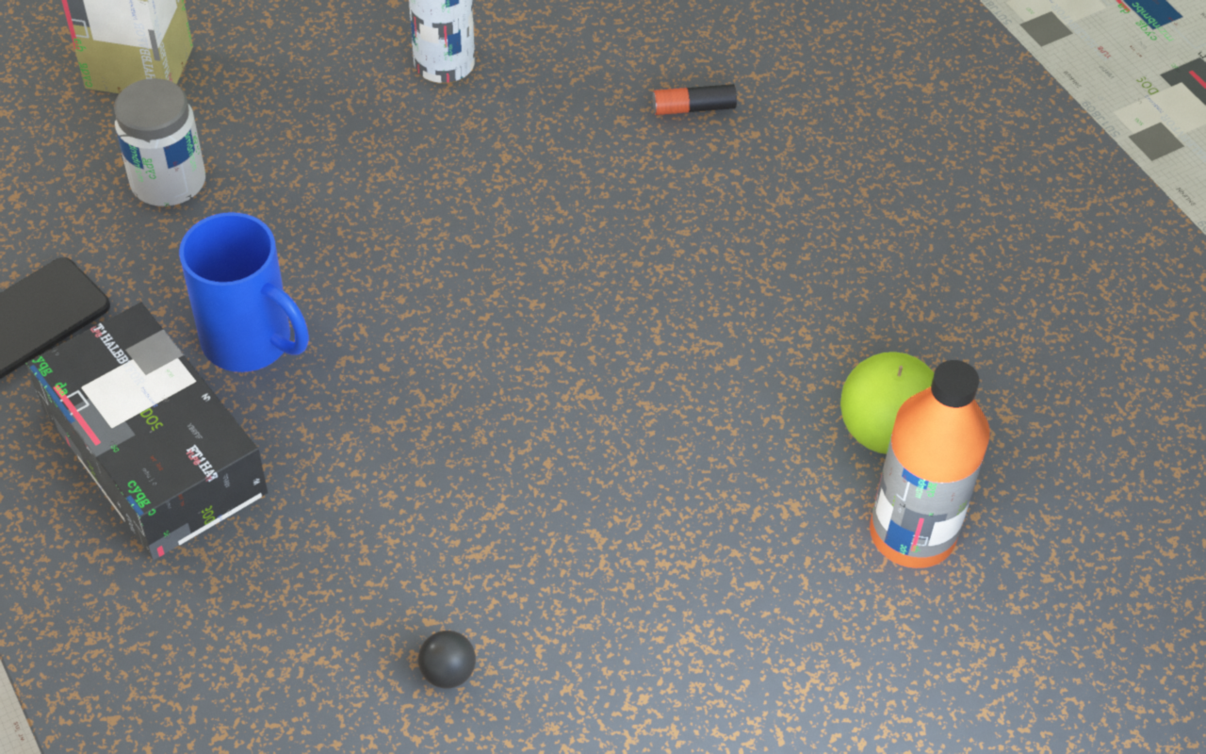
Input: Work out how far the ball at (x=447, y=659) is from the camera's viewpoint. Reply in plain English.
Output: Roughly 1.34 metres.
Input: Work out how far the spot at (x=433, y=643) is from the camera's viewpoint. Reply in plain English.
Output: Roughly 1.35 metres.
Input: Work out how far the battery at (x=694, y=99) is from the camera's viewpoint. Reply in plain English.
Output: Roughly 1.68 metres.
